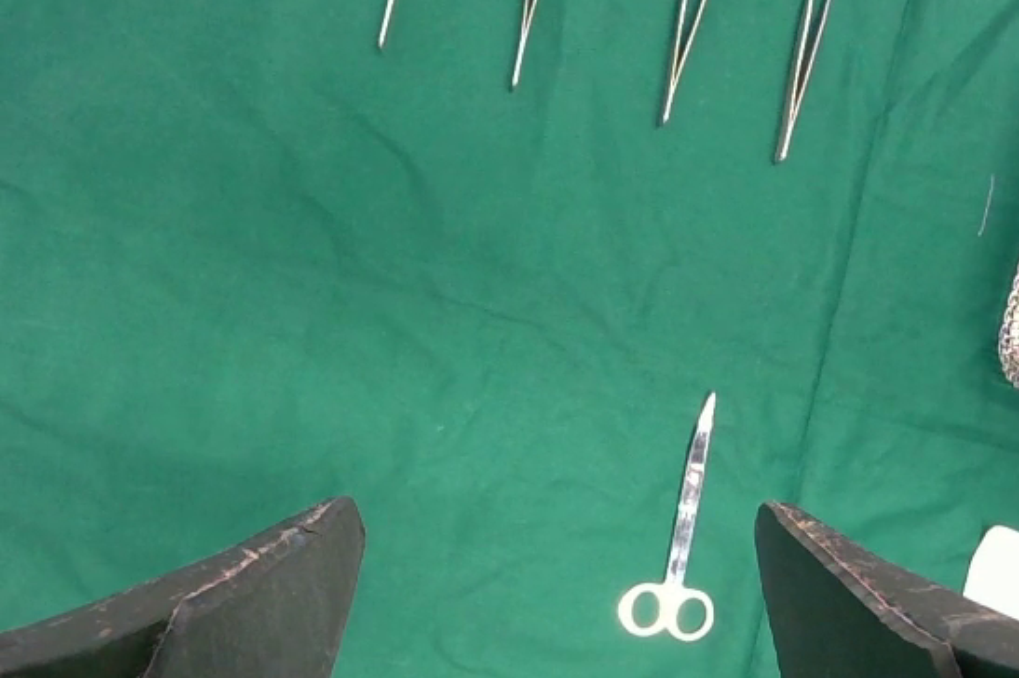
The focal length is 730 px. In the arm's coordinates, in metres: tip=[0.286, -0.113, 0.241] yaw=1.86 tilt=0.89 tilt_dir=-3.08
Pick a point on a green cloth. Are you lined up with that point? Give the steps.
Green cloth: at (312, 265)
Going straight down, the gripper lands at: (451, 457)
Offset right in the picture ~ -0.065 m
Offset up in the picture ~ 0.092 m
Picture right, in the arm's axes = (cos(yaw), sin(yaw)) = (cos(1.86), sin(1.86)) = (-0.285, 0.958)
Picture up, in the arm's axes = (-sin(yaw), cos(yaw)) = (-0.958, -0.285)
Move = offset right * picture right + offset up * picture up = -0.065 * (-0.285, 0.958) + 0.092 * (-0.958, -0.285) = (-0.070, -0.088) m
New position = tip + move = (0.286, -0.113) + (-0.070, -0.088) = (0.216, -0.201) m
Length of the move = sqrt((-0.070)**2 + (-0.088)**2) = 0.112 m
Lined up (within 0.02 m)? 0.112 >= 0.02, so no
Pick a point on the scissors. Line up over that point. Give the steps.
Scissors: at (667, 595)
Going straight down, the gripper lands at: (451, 457)
Offset right in the picture ~ 0.116 m
Offset up in the picture ~ -0.076 m
Picture right, in the arm's axes = (cos(yaw), sin(yaw)) = (cos(1.86), sin(1.86)) = (-0.285, 0.958)
Picture up, in the arm's axes = (-sin(yaw), cos(yaw)) = (-0.958, -0.285)
Move = offset right * picture right + offset up * picture up = 0.116 * (-0.285, 0.958) + (-0.076) * (-0.958, -0.285) = (0.040, 0.133) m
New position = tip + move = (0.286, -0.113) + (0.040, 0.133) = (0.326, 0.020) m
Length of the move = sqrt(0.040**2 + 0.133**2) = 0.139 m
Lined up already (within 0.02 m)? 0.139 >= 0.02, so no
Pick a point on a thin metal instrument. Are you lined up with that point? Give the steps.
Thin metal instrument: at (805, 56)
Going straight down, the gripper lands at: (451, 457)
Offset right in the picture ~ 0.190 m
Offset up in the picture ~ 0.217 m
Picture right, in the arm's axes = (cos(yaw), sin(yaw)) = (cos(1.86), sin(1.86)) = (-0.285, 0.958)
Picture up, in the arm's axes = (-sin(yaw), cos(yaw)) = (-0.958, -0.285)
Move = offset right * picture right + offset up * picture up = 0.190 * (-0.285, 0.958) + 0.217 * (-0.958, -0.285) = (-0.262, 0.120) m
New position = tip + move = (0.286, -0.113) + (-0.262, 0.120) = (0.024, 0.007) m
Length of the move = sqrt((-0.262)**2 + 0.120**2) = 0.288 m
Lined up (within 0.02 m)? 0.288 >= 0.02, so no
